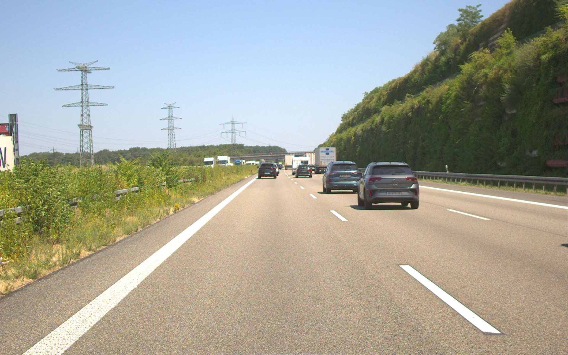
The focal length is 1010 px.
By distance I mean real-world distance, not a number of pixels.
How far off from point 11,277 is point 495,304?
241 inches

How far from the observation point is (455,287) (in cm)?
1245

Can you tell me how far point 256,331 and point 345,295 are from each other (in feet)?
9.08

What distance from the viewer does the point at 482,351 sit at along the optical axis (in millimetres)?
8173

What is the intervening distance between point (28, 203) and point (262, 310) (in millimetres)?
9611

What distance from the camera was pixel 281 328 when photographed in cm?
938

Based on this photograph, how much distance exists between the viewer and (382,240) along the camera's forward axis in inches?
780

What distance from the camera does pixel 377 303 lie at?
11.0 metres

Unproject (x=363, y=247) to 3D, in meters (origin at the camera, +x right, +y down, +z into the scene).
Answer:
(1.46, 1.31, 18.13)

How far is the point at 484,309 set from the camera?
1052 centimetres

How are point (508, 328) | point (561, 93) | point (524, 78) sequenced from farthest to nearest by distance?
point (524, 78) → point (561, 93) → point (508, 328)

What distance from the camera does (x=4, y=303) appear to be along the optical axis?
10.9 meters

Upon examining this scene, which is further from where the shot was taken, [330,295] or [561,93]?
[561,93]

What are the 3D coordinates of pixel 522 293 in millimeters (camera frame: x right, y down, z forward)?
(2806, 1380, 11830)

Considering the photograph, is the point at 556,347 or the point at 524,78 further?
the point at 524,78

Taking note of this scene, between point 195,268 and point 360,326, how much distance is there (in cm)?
553

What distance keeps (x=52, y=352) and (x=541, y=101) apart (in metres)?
60.5

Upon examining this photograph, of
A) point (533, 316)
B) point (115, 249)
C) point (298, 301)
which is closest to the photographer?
point (533, 316)

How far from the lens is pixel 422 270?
14.2 meters

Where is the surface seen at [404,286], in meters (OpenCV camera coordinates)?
(1.50, 1.38, 12.44)

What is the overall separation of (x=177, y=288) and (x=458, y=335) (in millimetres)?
4334

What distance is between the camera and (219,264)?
15187 mm
